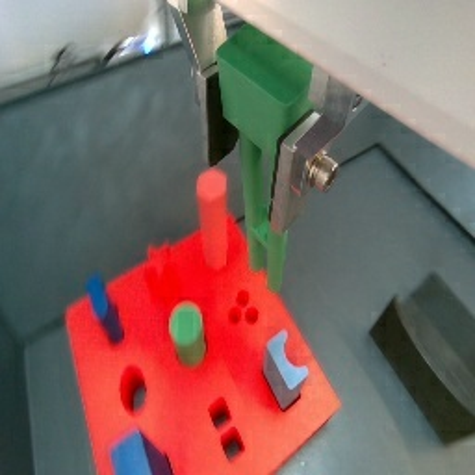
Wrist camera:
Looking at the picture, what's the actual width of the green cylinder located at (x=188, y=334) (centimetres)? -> approximately 3.0 cm
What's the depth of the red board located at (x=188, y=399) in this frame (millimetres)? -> approximately 301 mm
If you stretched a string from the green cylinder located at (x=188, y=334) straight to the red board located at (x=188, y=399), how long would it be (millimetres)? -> approximately 59 mm
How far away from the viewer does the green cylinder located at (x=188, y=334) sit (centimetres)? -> approximately 28.1 cm
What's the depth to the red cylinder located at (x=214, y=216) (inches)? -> approximately 12.3 in
